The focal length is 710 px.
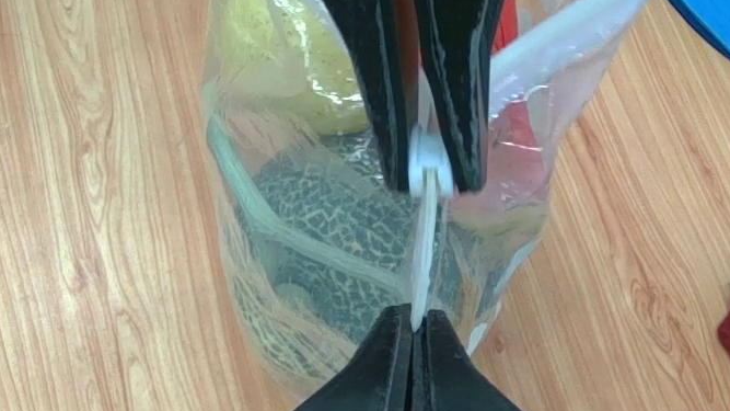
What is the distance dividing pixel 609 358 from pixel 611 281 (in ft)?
0.155

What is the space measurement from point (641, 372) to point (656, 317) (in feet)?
0.116

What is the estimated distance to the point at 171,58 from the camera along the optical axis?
41.7cm

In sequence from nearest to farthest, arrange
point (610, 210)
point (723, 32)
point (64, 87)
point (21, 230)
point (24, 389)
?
point (24, 389) → point (21, 230) → point (64, 87) → point (610, 210) → point (723, 32)

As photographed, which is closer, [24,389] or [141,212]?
[24,389]

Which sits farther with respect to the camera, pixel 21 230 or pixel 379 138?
pixel 21 230

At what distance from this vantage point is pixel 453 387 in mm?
100

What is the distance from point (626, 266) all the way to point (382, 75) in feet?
1.107

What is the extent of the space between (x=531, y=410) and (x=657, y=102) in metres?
0.229

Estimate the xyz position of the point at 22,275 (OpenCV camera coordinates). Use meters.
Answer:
(-0.169, 0.035, 0.358)

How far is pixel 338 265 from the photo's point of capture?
20.3 centimetres

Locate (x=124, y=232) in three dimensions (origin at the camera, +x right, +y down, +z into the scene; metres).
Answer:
(-0.124, 0.015, 0.375)

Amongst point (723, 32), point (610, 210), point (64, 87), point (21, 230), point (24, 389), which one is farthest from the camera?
point (723, 32)

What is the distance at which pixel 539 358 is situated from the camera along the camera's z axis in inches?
15.24

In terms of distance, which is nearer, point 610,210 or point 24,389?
point 24,389

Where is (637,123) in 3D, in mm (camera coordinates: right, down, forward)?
(180, -54, 458)

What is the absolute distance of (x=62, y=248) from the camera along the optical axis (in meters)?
0.367

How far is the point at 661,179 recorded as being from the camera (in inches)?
17.53

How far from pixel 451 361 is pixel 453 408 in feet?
0.066

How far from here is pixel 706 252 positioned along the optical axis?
0.431 m

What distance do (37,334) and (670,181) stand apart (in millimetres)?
378

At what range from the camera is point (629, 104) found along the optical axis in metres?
0.462

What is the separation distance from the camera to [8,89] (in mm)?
393
